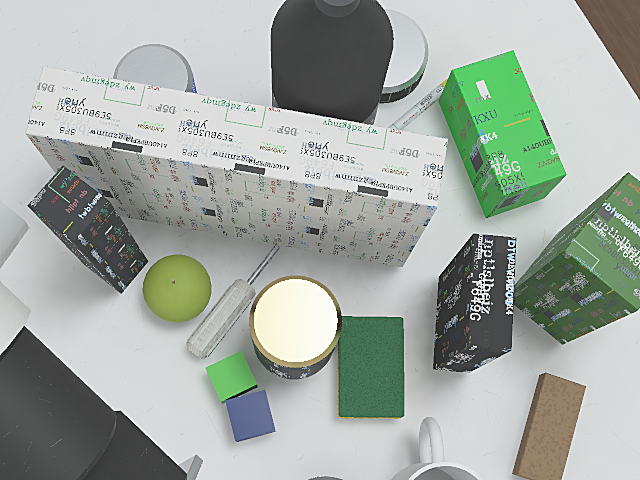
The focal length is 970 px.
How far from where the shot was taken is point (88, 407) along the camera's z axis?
439 millimetres

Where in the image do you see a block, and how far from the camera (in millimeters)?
(250, 416), 819 millimeters

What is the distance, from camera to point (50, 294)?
0.872 m

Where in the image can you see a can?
[295,326]

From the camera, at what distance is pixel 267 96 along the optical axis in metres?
0.924

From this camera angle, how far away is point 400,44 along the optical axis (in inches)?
35.56

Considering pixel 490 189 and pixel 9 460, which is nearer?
pixel 9 460

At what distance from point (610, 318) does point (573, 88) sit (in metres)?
0.286

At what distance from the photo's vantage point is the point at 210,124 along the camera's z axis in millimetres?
695

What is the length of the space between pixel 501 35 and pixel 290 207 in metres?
0.328

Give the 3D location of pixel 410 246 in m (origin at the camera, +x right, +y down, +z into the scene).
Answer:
(0.076, 0.005, 0.809)

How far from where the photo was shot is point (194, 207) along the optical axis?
810 mm

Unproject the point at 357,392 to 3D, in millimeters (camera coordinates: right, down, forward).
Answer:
(32, 132, 837)

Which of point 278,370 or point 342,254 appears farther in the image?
point 342,254

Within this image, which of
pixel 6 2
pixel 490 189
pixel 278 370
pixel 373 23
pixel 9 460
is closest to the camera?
pixel 9 460

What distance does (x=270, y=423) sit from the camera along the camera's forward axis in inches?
32.21

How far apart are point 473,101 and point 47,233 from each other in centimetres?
40.3

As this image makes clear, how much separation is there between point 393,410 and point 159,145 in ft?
1.030

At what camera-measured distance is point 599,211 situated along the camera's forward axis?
707 millimetres
